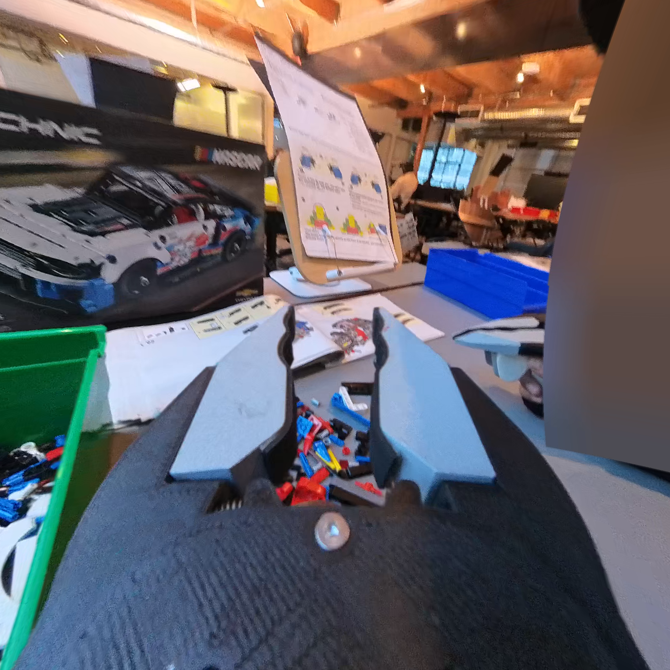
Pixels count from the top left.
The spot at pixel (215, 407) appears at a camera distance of 78 mm.
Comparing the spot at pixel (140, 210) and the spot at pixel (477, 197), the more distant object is the spot at pixel (477, 197).
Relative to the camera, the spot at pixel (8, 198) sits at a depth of 303 mm.
